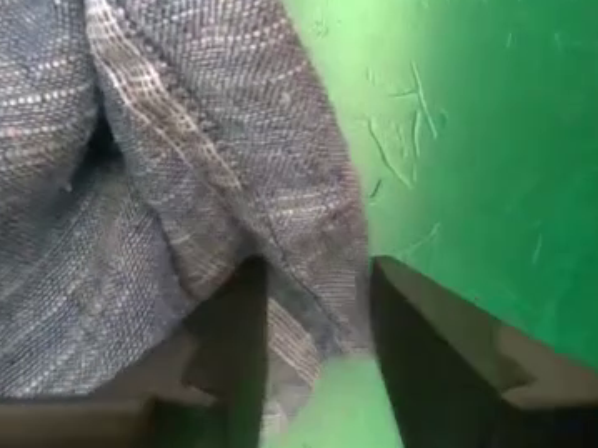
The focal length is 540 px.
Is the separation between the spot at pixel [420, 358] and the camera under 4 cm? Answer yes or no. No.
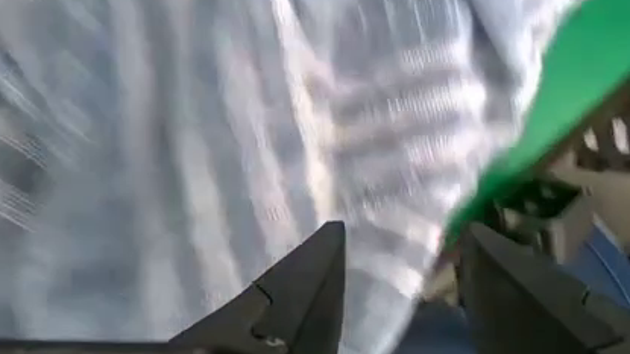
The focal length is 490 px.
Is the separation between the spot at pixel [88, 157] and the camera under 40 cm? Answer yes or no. Yes.
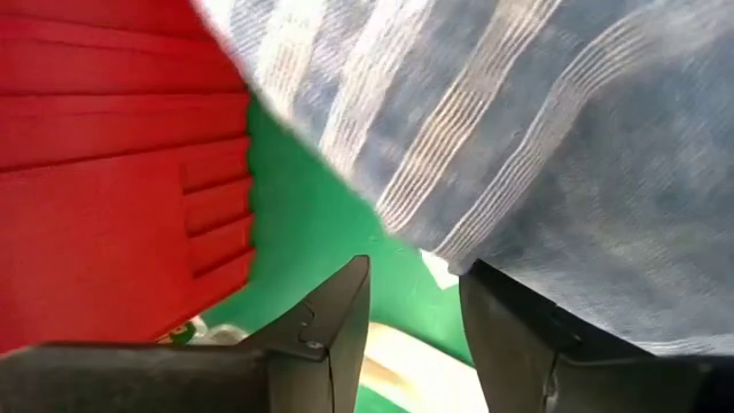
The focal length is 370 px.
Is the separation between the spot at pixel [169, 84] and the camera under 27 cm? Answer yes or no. Yes.
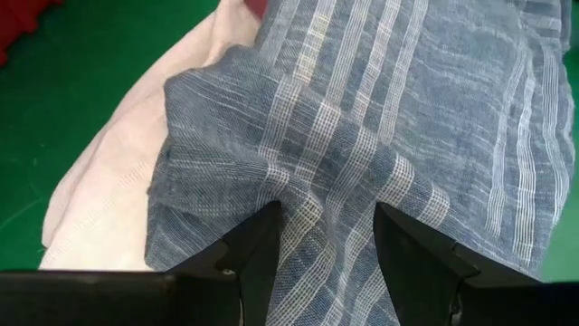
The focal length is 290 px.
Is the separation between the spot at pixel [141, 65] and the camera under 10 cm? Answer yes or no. No.
